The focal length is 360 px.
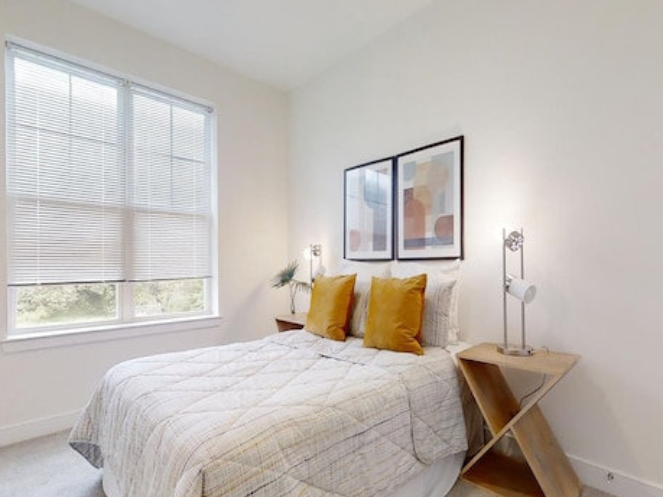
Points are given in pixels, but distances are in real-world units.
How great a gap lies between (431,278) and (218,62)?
9.48 feet

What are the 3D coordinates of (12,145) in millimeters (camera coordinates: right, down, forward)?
(-2174, -698, 2614)

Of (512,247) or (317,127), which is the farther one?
(317,127)

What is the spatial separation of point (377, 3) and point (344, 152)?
1153 millimetres

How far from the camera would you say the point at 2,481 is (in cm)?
200

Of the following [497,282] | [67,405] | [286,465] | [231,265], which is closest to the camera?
[286,465]

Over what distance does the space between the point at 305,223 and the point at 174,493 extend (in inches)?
117

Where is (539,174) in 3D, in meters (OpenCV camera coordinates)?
(1.23, -0.43, 2.09)

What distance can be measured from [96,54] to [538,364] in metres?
3.70

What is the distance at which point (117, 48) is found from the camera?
120 inches

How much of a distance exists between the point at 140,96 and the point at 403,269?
2.68 meters

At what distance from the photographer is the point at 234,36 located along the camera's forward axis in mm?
3173

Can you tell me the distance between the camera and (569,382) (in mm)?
1916

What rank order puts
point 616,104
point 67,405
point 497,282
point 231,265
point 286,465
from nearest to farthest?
point 286,465
point 616,104
point 497,282
point 67,405
point 231,265

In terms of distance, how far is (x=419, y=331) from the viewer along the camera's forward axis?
214cm

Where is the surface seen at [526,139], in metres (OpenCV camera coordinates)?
(1.19, -0.66, 2.16)

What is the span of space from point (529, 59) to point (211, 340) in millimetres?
3350

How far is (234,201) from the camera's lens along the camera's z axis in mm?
3694

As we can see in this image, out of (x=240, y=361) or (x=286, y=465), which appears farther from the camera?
(x=240, y=361)

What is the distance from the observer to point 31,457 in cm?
226

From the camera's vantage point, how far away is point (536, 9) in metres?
2.14

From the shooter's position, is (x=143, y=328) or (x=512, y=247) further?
(x=143, y=328)

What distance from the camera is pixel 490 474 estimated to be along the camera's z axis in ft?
6.30
